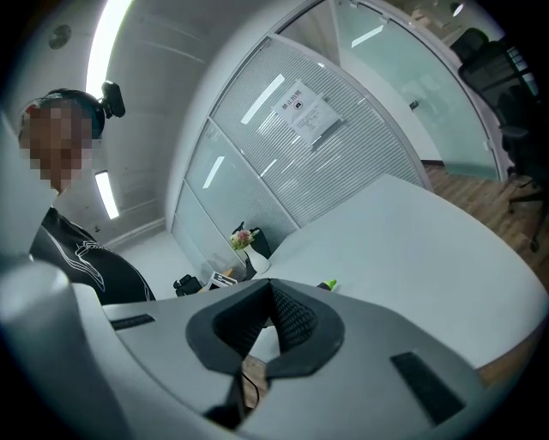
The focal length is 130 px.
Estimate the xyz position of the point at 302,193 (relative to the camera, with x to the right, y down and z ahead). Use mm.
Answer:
(254, -211, 1129)

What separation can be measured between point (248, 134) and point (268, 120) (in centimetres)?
24.7

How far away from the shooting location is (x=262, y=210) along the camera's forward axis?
1.409 m

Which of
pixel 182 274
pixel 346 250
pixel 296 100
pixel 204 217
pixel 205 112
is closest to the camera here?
pixel 346 250

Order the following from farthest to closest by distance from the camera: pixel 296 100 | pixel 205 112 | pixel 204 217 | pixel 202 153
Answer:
pixel 204 217, pixel 202 153, pixel 205 112, pixel 296 100

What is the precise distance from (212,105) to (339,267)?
190.4cm

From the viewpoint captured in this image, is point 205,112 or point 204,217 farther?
point 204,217

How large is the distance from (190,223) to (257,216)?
1742 millimetres

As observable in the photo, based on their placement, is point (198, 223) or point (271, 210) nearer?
point (271, 210)

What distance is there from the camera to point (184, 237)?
2821mm

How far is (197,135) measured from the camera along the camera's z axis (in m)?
1.418

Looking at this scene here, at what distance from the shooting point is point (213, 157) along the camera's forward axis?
1.476m

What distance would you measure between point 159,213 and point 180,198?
1985 mm

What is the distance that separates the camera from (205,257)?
8.540ft

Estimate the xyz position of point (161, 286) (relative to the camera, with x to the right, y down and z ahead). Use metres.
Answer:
(-3.016, 1.857, 2.598)

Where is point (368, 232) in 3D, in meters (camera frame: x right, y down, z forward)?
(0.340, 0.054, 0.406)

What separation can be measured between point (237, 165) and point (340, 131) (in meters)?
1.057

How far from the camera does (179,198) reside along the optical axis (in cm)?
226.0

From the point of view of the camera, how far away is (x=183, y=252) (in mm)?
3331

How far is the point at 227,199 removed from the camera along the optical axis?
5.278ft

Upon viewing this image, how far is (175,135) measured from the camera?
1.669 meters

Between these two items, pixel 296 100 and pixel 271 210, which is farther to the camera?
pixel 271 210

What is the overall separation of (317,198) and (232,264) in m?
1.837
